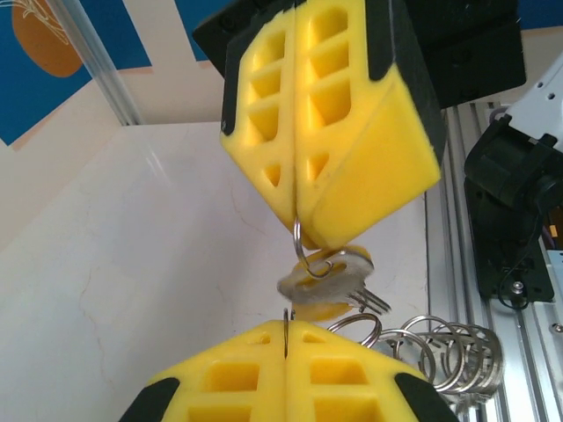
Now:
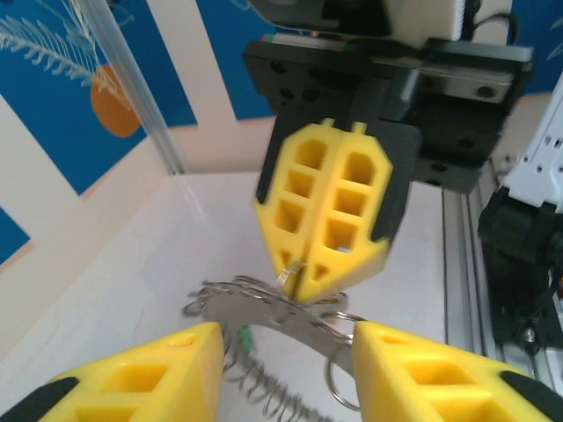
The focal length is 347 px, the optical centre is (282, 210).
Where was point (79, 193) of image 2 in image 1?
[9, 142]
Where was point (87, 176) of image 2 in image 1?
[18, 122]
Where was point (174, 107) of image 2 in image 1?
[123, 45]
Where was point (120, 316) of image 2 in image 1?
[65, 281]
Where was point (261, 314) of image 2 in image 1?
moved
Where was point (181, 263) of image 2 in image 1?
[136, 220]
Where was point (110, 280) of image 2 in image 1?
[54, 242]
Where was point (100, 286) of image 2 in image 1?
[42, 248]
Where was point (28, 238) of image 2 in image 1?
out of view
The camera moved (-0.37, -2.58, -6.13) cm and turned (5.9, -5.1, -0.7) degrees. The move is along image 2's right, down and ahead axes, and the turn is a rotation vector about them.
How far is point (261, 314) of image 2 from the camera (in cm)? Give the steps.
Same point in image 1: it moved, so can't triangulate
Depth by eye ≈ 12.6 cm
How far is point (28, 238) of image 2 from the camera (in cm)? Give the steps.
Same point in image 1: out of view, so can't triangulate
Depth by eye ≈ 63.6 cm
